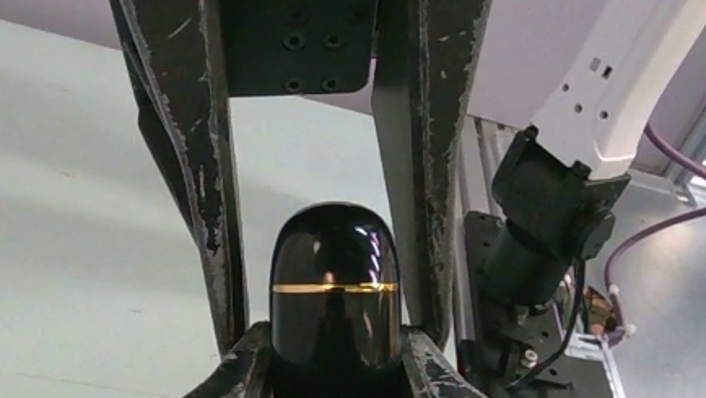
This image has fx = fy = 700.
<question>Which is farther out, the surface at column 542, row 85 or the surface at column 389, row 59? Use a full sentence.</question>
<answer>Ranking the surface at column 542, row 85 and the surface at column 389, row 59 by depth, the farther comes out as the surface at column 542, row 85.</answer>
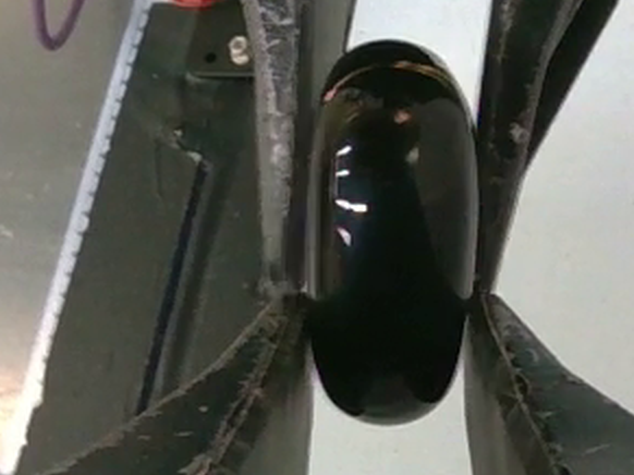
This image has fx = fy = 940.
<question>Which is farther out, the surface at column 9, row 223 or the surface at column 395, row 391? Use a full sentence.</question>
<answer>Ranking the surface at column 9, row 223 and the surface at column 395, row 391 by depth, the farther comes out as the surface at column 9, row 223.</answer>
